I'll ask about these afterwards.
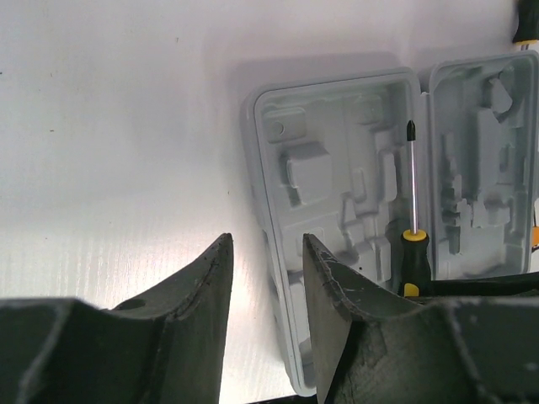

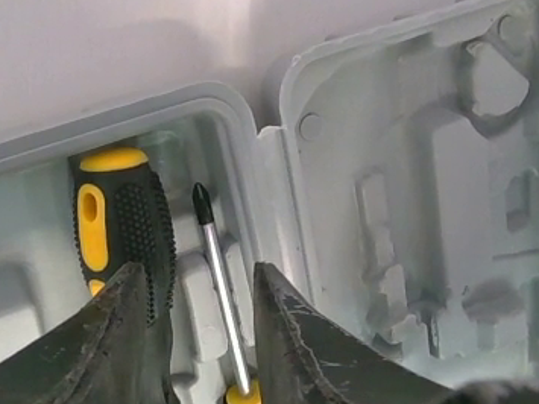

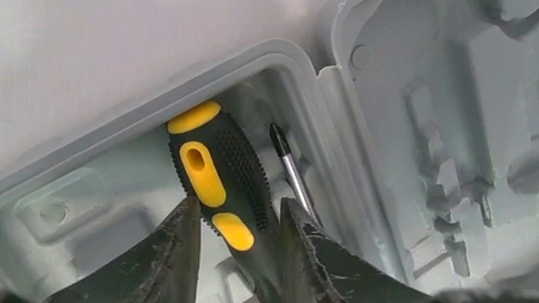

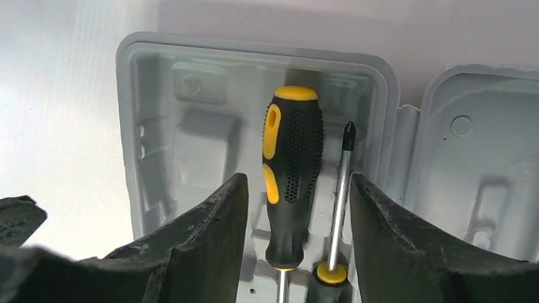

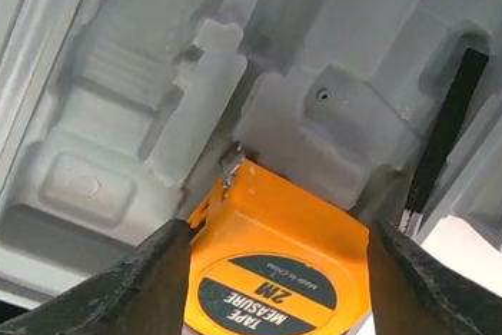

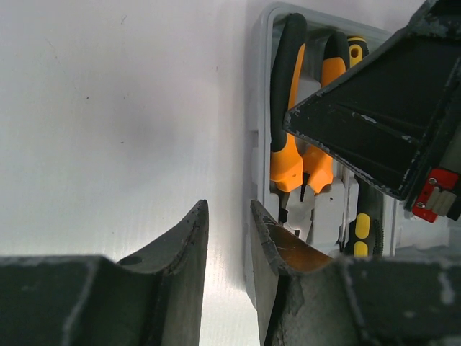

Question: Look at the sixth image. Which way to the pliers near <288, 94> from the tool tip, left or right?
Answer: Right, I think.

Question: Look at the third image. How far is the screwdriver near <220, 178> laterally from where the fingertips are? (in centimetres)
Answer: Roughly 0.6cm to the left.

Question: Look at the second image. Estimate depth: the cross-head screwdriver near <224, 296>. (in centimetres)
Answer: Maybe 17.9cm.

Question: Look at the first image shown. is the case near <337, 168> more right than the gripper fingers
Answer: yes

